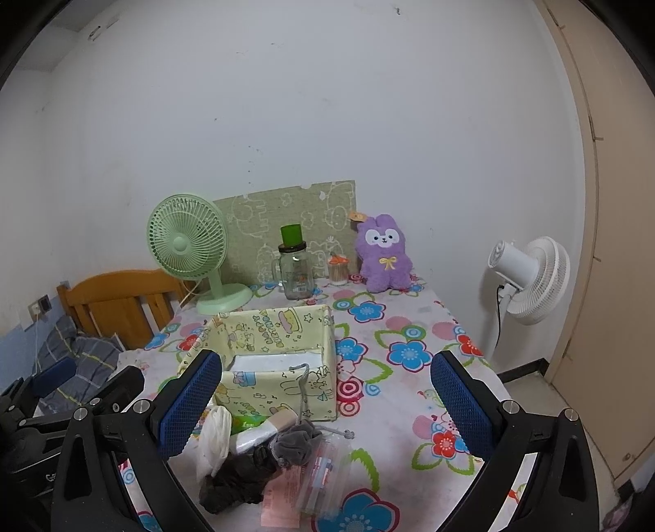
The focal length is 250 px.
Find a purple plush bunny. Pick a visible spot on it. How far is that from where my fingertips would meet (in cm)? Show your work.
Where the fingertips would meet: pixel (327, 350), depth ≈ 12.9 cm
Purple plush bunny: pixel (380, 241), depth ≈ 63.9 cm
Ahead = object depth − fingertip depth = 63.9 − 12.9 = 51.0 cm
Right of the fingertips ≈ 14.2 cm
Down from the fingertips ≈ -13.8 cm
Distance = √(ahead² + right² + down²) = √(51.0² + 14.2² + (-13.8)²) = 54.7 cm
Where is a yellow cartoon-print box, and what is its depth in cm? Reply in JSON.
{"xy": [256, 344], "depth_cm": 41.4}
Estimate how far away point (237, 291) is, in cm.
69.2
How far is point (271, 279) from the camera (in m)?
0.787
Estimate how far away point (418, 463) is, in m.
0.214
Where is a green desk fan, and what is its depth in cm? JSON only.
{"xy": [187, 235], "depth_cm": 49.8}
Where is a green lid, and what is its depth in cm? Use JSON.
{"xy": [292, 233], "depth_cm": 60.2}
